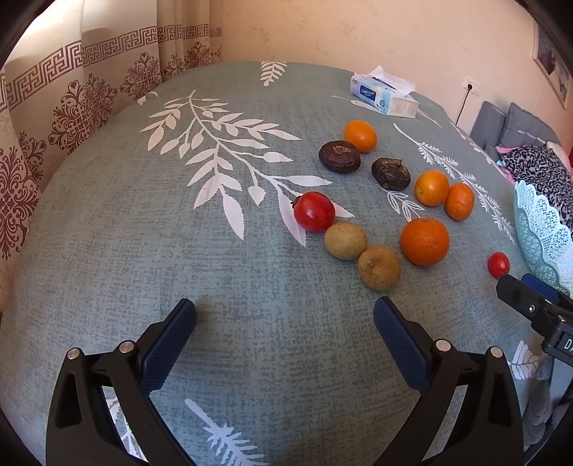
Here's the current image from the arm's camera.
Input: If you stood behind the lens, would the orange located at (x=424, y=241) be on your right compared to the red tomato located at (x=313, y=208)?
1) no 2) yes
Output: 2)
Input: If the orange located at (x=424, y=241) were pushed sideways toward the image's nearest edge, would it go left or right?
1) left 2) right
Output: 2)
